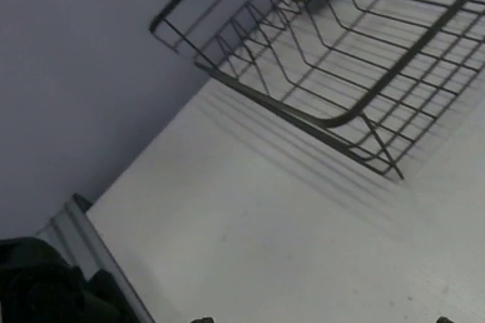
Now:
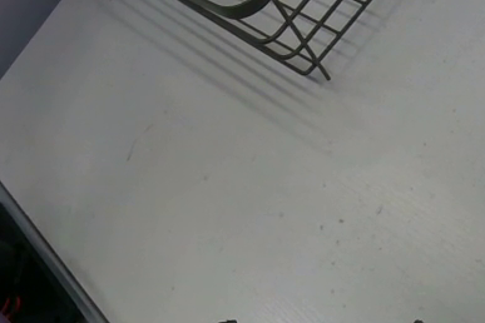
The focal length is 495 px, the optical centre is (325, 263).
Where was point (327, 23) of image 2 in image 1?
[403, 133]
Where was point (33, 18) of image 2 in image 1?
[154, 127]
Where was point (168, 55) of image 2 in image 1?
[264, 157]
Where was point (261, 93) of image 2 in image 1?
[342, 189]
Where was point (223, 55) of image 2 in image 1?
[311, 158]
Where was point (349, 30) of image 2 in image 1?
[421, 139]
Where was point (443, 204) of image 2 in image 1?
out of view
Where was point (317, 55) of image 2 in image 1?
[394, 158]
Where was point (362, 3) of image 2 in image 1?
[433, 117]
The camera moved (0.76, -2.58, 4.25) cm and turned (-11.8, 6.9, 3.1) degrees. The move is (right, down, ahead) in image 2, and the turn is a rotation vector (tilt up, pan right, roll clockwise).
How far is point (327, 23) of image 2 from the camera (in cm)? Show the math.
Same point in image 1: (403, 133)
Lens distortion: small
With the camera's turn undone = (403, 133) rotated by (11.8, -6.9, -3.1) degrees = (336, 15)
Parallax in x = 336 - 327 = 9 px, too small to triangulate
Estimated depth: about 41.1 cm
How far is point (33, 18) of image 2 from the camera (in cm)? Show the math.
Same point in image 1: (154, 127)
Lens distortion: too large to triangulate
Estimated depth: about 60.2 cm
